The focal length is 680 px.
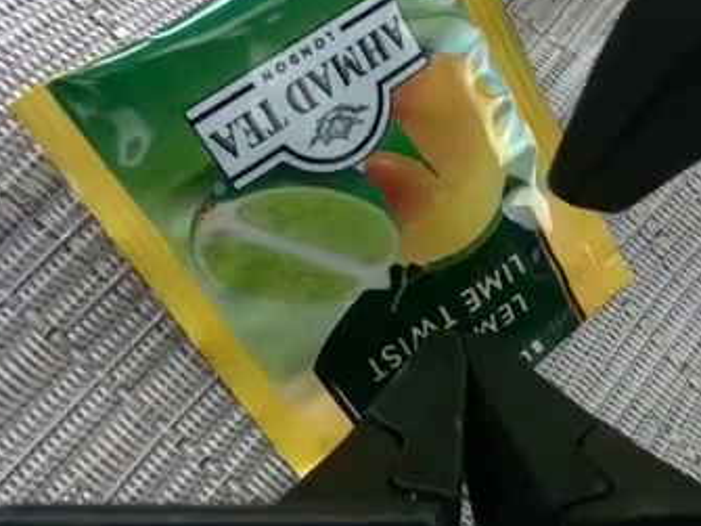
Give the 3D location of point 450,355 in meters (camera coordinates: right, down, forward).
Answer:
(0.014, 0.013, 0.094)

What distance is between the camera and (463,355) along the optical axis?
0.09 meters

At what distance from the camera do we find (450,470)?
0.210 ft

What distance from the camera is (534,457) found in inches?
2.61

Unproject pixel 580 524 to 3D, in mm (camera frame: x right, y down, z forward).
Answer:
(19, 22, 55)

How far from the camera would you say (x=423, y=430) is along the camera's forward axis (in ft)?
0.24

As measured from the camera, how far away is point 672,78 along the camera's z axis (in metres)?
0.08

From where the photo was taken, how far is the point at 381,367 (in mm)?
122

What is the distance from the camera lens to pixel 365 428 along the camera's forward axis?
7.2cm

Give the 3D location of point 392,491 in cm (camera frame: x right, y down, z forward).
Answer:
(0.4, 2.0, 6.0)

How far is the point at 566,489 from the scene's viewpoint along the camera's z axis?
60 millimetres

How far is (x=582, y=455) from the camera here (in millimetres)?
65
